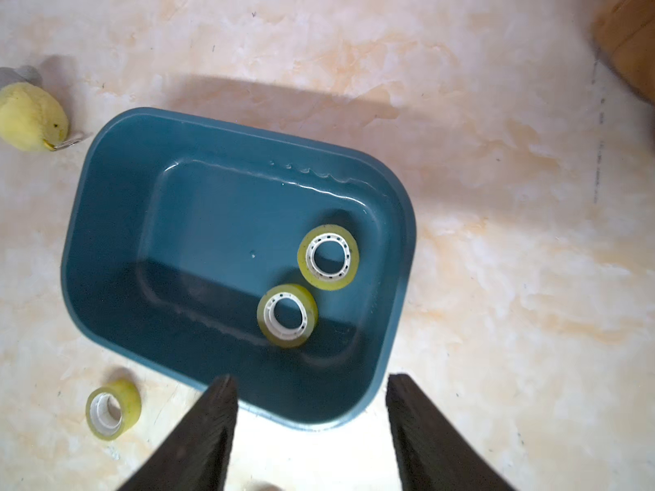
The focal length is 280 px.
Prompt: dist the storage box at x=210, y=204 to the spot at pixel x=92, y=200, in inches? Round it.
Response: About 4 inches

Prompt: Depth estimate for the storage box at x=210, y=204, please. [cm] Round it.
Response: About 25 centimetres

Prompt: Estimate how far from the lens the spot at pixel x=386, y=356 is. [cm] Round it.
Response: About 17 centimetres

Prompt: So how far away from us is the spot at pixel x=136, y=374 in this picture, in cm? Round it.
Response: About 26 centimetres

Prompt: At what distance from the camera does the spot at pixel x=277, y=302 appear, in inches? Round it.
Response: About 9 inches

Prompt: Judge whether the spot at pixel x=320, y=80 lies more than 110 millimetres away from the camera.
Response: Yes

